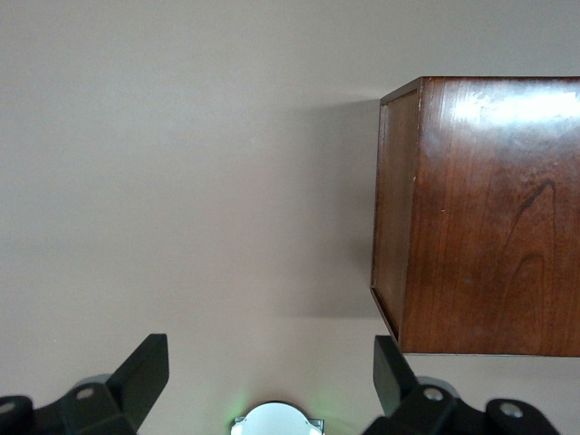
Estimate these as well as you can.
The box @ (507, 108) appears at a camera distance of 15 in.
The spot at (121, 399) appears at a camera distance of 4 in.
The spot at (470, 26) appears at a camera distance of 22 in.
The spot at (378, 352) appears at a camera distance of 6 in.
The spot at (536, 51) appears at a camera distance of 22 in.
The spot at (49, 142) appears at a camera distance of 24 in.
